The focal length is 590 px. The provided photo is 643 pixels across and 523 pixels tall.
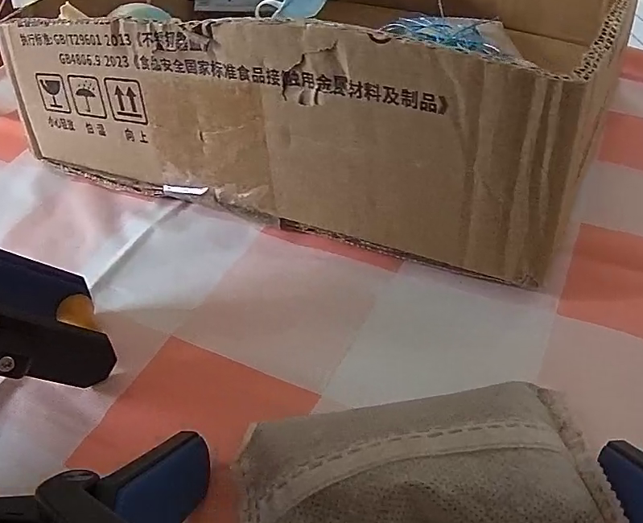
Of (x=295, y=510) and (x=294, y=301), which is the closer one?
(x=295, y=510)

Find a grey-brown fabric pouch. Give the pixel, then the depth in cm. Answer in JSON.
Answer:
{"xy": [434, 497], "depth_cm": 10.6}

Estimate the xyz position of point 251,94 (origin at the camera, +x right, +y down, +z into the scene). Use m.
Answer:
(-0.024, -0.055, 0.193)

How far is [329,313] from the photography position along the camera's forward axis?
195 mm

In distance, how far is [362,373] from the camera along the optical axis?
0.175 m

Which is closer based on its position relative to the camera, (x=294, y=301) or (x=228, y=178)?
(x=294, y=301)

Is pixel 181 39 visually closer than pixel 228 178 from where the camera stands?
Yes

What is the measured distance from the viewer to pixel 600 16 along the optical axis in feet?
1.095

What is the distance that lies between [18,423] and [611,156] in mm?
269

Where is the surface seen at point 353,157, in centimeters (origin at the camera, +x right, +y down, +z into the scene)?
(1.0, -3.3, 18.9)

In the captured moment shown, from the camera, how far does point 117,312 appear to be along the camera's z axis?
20.2 centimetres

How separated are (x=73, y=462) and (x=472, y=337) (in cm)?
12.7

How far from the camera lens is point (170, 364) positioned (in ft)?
0.602

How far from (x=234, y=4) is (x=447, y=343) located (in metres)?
0.276

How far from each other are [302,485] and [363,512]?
1.3 centimetres

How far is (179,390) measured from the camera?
0.175 meters

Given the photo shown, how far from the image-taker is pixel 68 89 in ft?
0.781

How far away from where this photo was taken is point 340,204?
8.06 inches
